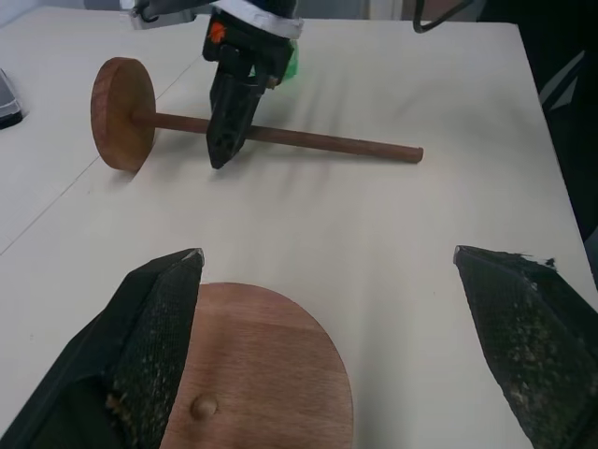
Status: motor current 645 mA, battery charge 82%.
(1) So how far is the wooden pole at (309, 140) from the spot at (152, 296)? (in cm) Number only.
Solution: 25
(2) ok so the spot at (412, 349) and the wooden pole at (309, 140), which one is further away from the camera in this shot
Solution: wooden pole at (309, 140)
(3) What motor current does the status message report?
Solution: The reported motor current is 645 mA.
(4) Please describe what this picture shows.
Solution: The picture shows a pale tabletop with a round wooden disc in the foreground, a wooden rod attached to another disc behind it, and dark gripper parts in view.
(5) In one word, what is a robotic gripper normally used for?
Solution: Grasping
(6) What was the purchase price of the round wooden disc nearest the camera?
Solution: Cannot be determined
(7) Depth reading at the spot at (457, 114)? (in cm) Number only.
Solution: 34
